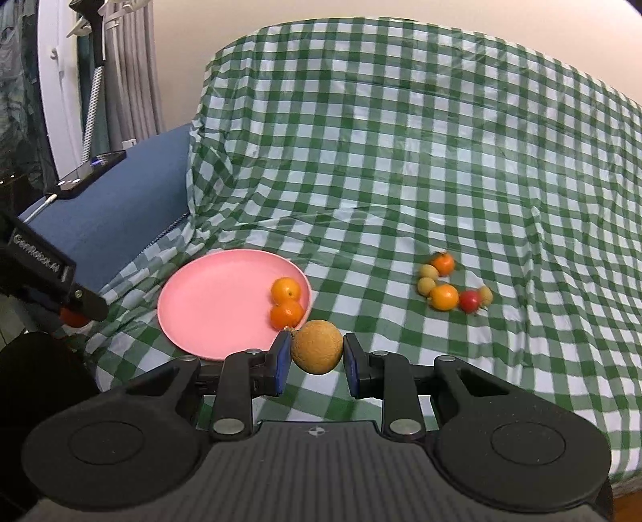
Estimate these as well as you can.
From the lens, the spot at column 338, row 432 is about 56 mm away.
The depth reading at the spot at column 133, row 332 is 321 mm.
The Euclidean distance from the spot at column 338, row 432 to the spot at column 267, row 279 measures 370 mm.
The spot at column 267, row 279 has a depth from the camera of 418 mm.
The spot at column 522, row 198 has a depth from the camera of 544 mm.
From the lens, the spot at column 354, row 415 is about 264 mm away.
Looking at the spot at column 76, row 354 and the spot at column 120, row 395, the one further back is the spot at column 76, row 354.
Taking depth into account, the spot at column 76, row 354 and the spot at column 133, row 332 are 92 mm apart.
